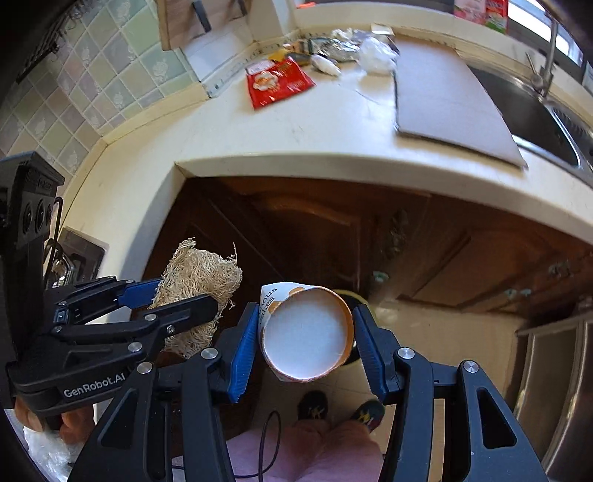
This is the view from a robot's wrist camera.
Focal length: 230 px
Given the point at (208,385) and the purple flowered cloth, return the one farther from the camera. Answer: no purple flowered cloth in view
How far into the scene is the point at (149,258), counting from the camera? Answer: about 28.1 cm
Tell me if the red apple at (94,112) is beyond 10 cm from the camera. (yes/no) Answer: no red apple in this image
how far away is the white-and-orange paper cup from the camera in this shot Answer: about 11.1 cm
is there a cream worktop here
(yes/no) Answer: yes
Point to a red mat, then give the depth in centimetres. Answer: not in the image
